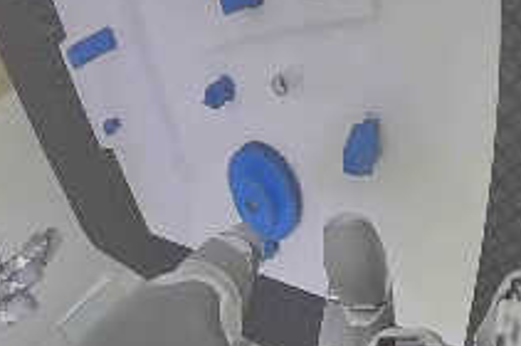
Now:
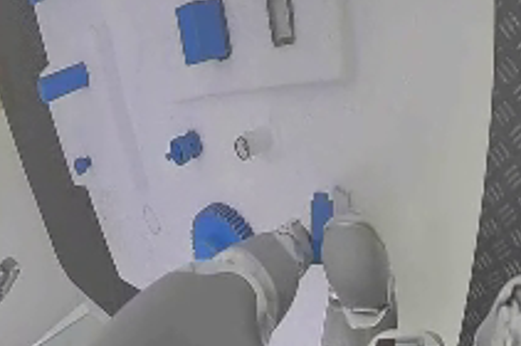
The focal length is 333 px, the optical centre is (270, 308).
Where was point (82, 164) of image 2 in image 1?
[111, 125]
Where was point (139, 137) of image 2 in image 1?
[169, 90]
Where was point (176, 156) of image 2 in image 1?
[211, 101]
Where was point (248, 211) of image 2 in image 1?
[283, 145]
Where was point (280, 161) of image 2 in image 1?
[314, 95]
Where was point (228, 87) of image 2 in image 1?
[262, 31]
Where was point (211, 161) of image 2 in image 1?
[246, 102]
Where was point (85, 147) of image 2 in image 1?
[113, 108]
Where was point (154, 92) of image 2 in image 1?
[185, 45]
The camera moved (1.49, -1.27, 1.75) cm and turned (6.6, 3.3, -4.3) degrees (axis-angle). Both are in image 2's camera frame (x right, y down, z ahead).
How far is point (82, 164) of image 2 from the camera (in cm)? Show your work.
Same point in image 1: (111, 125)
Lens distortion: too large to triangulate
Estimated depth ~ 26.7 cm
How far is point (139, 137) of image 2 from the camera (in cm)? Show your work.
Same point in image 1: (169, 90)
Lens distortion: too large to triangulate
Estimated depth ~ 21.8 cm
